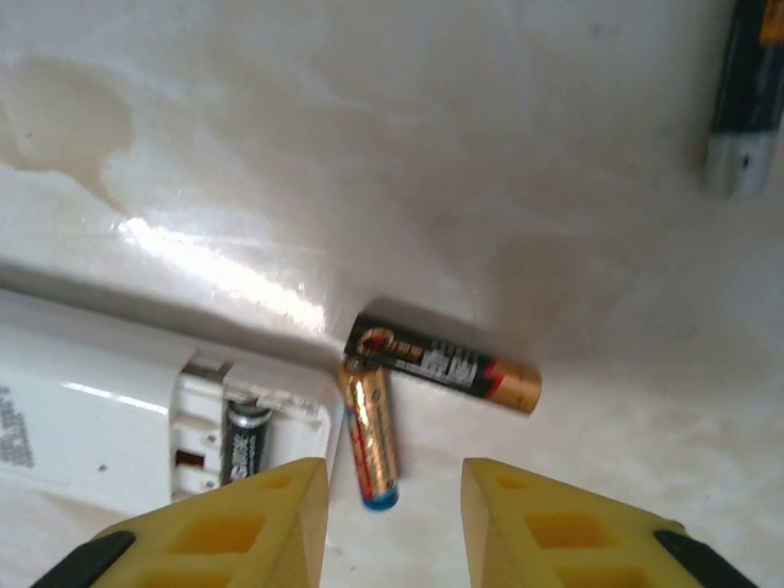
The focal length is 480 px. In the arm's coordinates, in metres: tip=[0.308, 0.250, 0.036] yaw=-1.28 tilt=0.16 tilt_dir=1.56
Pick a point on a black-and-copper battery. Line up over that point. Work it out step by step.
Black-and-copper battery: at (444, 363)
Spot straight below the gripper: (410, 399)
Error right in the image ≈ 0.007 m
Error up in the image ≈ 0.017 m
Image right, in the arm's axes = (cos(yaw), sin(yaw)) = (cos(-1.28), sin(-1.28)) = (0.287, -0.958)
Image up, in the arm's axes = (-sin(yaw), cos(yaw)) = (0.958, 0.287)
Move = error right × image right + error up × image up = 0.007 × (0.287, -0.958) + 0.017 × (0.958, 0.287) = (0.018, -0.002) m
New position = tip + move = (0.308, 0.250) + (0.018, -0.002) = (0.326, 0.248) m
Length of the move = √(0.018² + (-0.002)²) = 0.018 m
Lined up already (within 0.02 m)? 0.018 < 0.02, so yes
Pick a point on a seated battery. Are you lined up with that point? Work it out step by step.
Seated battery: at (246, 445)
Spot straight below the gripper: (410, 399)
Error right in the image ≈ -0.037 m
Error up in the image ≈ -0.006 m
Image right, in the arm's axes = (cos(yaw), sin(yaw)) = (cos(-1.28), sin(-1.28)) = (0.287, -0.958)
Image up, in the arm's axes = (-sin(yaw), cos(yaw)) = (0.958, 0.287)
Move = error right × image right + error up × image up = -0.037 × (0.287, -0.958) + (-0.006) × (0.958, 0.287) = (-0.016, 0.034) m
New position = tip + move = (0.308, 0.250) + (-0.016, 0.034) = (0.292, 0.284) m
Length of the move = √((-0.016)² + 0.034²) = 0.038 m
Lined up (within 0.02 m)? 0.038 ≥ 0.02, so no
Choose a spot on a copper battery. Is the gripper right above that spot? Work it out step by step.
Copper battery: at (370, 439)
Spot straight below the gripper: (410, 399)
Error right in the image ≈ -0.009 m
Error up in the image ≈ -0.007 m
Image right, in the arm's axes = (cos(yaw), sin(yaw)) = (cos(-1.28), sin(-1.28)) = (0.287, -0.958)
Image up, in the arm's axes = (-sin(yaw), cos(yaw)) = (0.958, 0.287)
Move = error right × image right + error up × image up = -0.009 × (0.287, -0.958) + (-0.007) × (0.958, 0.287) = (-0.009, 0.007) m
New position = tip + move = (0.308, 0.250) + (-0.009, 0.007) = (0.299, 0.257) m
Length of the move = √((-0.009)² + 0.007²) = 0.011 m
Lined up (within 0.02 m)? 0.011 < 0.02, so yes
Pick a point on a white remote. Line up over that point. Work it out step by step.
White remote: at (86, 392)
Spot straight below the gripper: (410, 399)
Error right in the image ≈ -0.072 m
Error up in the image ≈ 0.008 m
Image right, in the arm's axes = (cos(yaw), sin(yaw)) = (cos(-1.28), sin(-1.28)) = (0.287, -0.958)
Image up, in the arm's axes = (-sin(yaw), cos(yaw)) = (0.958, 0.287)
Move = error right × image right + error up × image up = -0.072 × (0.287, -0.958) + 0.008 × (0.958, 0.287) = (-0.013, 0.071) m
New position = tip + move = (0.308, 0.250) + (-0.013, 0.071) = (0.295, 0.321) m
Length of the move = √((-0.013)² + 0.071²) = 0.072 m
Lined up already (within 0.02 m)? 0.072 ≥ 0.02, so no
